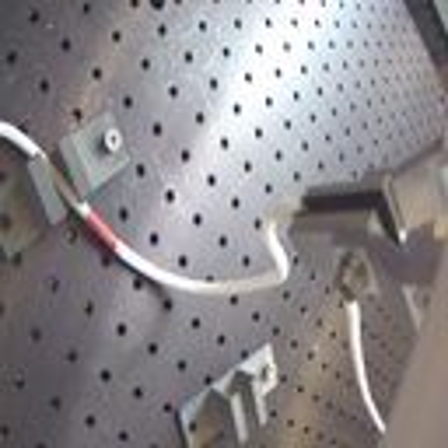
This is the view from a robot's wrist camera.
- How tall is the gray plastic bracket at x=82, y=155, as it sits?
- 2.1cm.
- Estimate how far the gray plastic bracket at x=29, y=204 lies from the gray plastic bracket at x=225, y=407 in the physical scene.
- 16.2cm.
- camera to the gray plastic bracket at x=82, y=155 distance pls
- 20.3cm.
